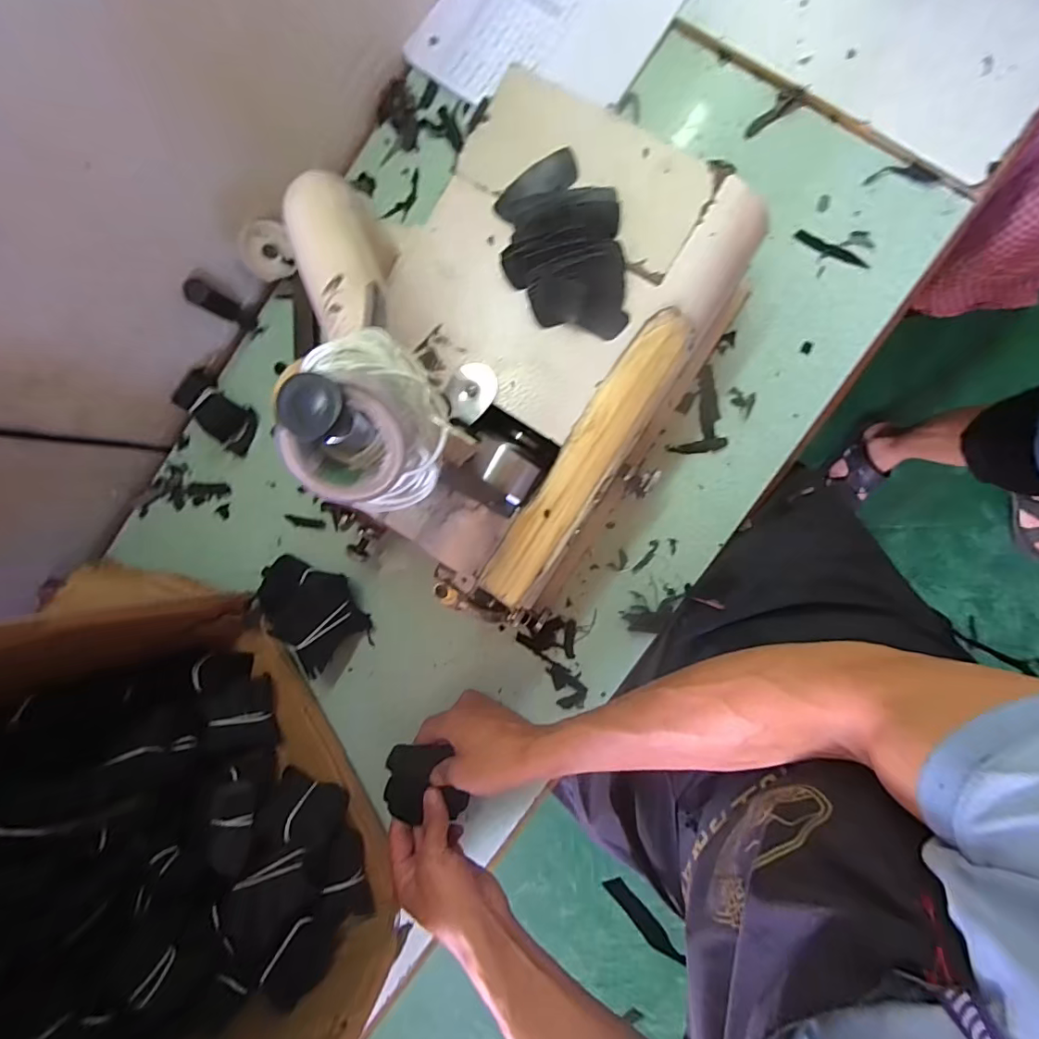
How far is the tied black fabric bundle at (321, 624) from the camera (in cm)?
51.6
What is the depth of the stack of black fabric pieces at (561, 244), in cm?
36.5
